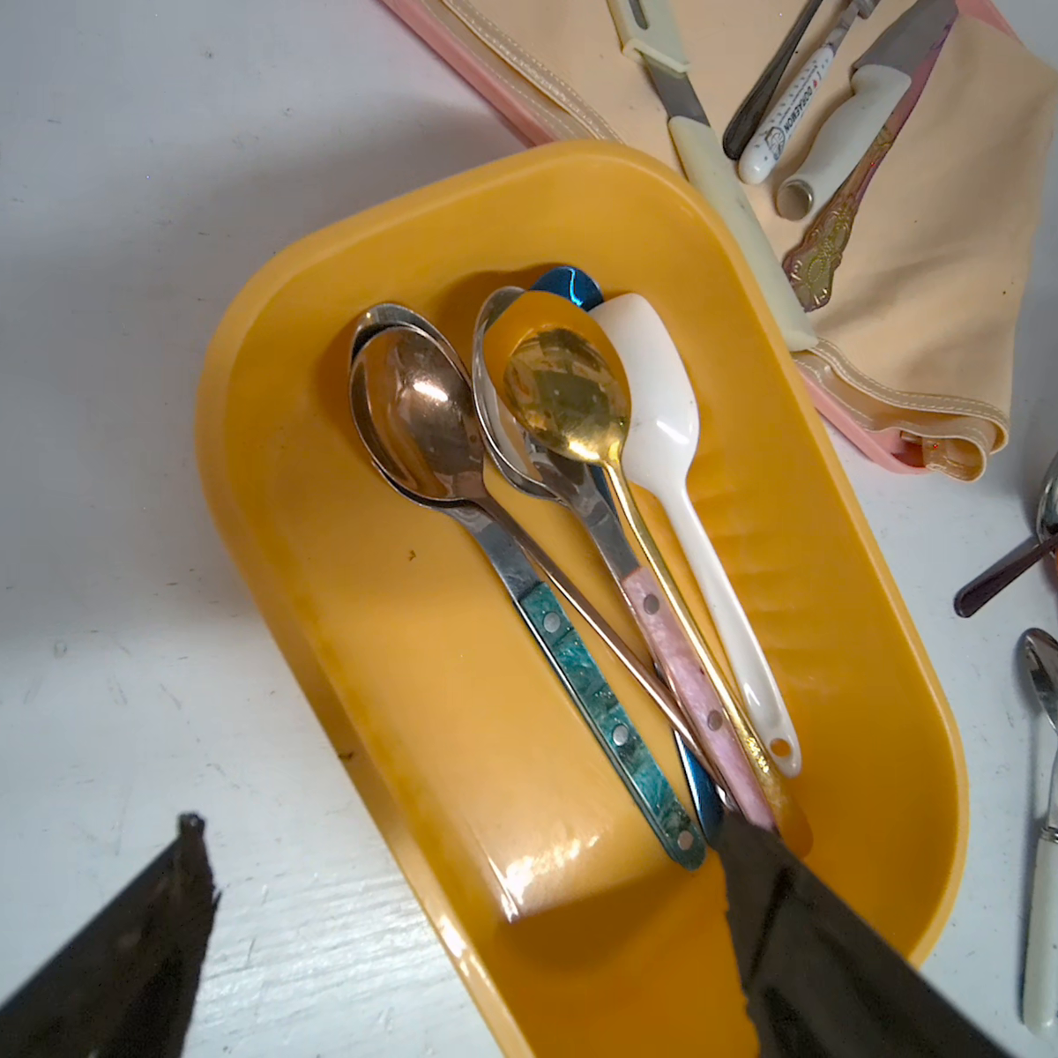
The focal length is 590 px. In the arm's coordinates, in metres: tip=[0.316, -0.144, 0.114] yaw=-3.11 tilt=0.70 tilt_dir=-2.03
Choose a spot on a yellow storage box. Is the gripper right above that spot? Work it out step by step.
Yellow storage box: at (377, 640)
Going straight down, the gripper lands at: (349, 728)
Offset right in the image ≈ 0.009 m
Offset up in the image ≈ 0.025 m
Image right, in the arm's axes = (cos(yaw), sin(yaw)) = (cos(-3.11), sin(-3.11)) = (-1.000, -0.032)
Image up, in the arm's axes = (-sin(yaw), cos(yaw)) = (0.032, -1.000)
Move = offset right · image right + offset up · image up = 0.009 · (-1.000, -0.032) + 0.025 · (0.032, -1.000) = (-0.008, -0.025) m
New position = tip + move = (0.316, -0.144) + (-0.008, -0.025) = (0.308, -0.169) m
Distance to move = √((-0.008)² + (-0.025)²) = 0.026 m
Lined up (within 0.02 m)? 0.026 ≥ 0.02, so no
